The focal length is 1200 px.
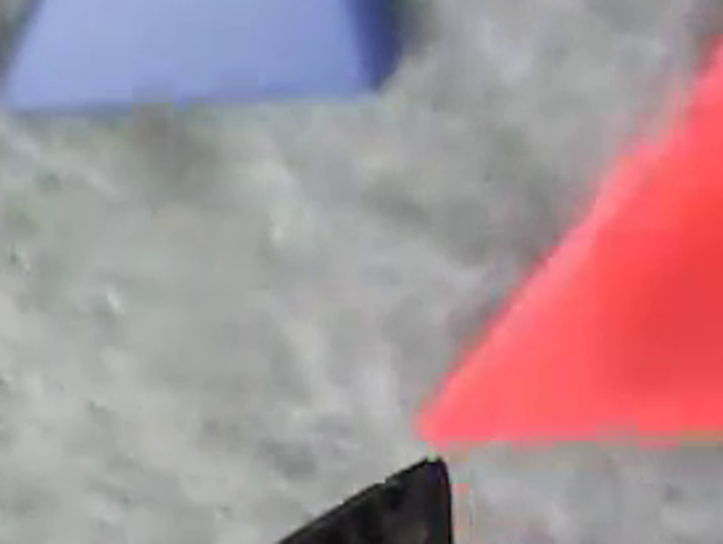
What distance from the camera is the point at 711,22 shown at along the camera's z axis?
0.121m

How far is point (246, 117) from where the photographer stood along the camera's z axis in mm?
142

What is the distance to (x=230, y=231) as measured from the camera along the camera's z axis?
15.1 cm

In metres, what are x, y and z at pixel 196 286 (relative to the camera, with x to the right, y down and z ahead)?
(-0.021, 0.002, 0.157)

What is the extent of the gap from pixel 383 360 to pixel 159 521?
1.98 inches

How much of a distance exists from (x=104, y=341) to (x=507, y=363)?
0.057 meters

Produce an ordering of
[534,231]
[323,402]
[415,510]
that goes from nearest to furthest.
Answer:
[415,510] < [534,231] < [323,402]

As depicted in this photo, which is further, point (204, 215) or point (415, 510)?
point (204, 215)

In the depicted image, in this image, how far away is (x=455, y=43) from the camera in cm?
13.0

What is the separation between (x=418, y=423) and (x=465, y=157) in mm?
41

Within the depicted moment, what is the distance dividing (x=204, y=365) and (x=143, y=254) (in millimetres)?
18

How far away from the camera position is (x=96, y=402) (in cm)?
17.3

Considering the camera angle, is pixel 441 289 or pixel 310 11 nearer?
pixel 310 11

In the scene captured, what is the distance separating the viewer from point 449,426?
15.4cm

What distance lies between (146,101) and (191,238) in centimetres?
2.3

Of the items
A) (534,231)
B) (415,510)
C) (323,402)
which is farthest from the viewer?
(323,402)

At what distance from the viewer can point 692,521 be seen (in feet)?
0.516

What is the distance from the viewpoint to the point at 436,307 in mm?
149

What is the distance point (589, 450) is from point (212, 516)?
5.9cm

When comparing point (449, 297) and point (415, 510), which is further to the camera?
point (449, 297)

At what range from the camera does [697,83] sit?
12.3 centimetres

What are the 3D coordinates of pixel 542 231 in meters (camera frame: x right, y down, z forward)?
(0.021, -0.005, 0.139)

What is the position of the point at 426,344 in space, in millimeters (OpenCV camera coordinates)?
(8, 9, 152)
